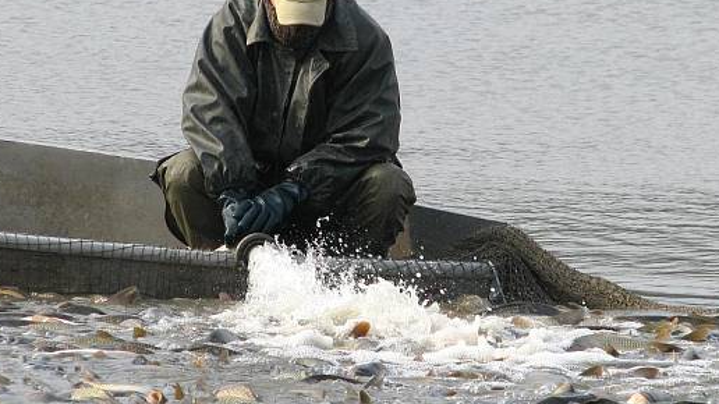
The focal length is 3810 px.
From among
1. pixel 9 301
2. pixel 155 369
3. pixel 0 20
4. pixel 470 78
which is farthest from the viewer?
pixel 0 20

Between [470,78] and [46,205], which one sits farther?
[470,78]

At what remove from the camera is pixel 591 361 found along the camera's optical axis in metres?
13.7

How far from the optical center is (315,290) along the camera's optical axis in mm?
14774

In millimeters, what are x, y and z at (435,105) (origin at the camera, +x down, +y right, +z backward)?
(-777, 609, -30549)

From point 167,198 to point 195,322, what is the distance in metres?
1.61

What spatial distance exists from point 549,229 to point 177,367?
931cm

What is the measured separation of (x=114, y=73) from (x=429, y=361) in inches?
796

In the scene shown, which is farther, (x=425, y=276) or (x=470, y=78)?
(x=470, y=78)

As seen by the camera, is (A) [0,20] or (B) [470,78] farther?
(A) [0,20]

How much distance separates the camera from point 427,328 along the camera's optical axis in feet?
46.8

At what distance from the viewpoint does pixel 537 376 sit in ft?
43.1

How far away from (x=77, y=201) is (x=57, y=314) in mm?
3934

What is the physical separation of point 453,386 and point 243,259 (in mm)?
2456

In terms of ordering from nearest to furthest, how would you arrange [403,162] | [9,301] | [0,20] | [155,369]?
1. [155,369]
2. [9,301]
3. [403,162]
4. [0,20]

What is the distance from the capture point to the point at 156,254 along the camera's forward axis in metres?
15.4

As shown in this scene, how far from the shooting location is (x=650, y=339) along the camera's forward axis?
14590 millimetres

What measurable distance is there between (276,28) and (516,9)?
25183 millimetres

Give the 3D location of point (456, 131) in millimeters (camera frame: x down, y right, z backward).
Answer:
(-525, 722, -28411)

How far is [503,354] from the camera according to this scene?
13640 mm

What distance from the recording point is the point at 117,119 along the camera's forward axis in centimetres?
2934

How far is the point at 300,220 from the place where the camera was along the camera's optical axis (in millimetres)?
16452

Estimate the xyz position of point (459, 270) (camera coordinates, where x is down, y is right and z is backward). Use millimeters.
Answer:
(280, 405, -15482)
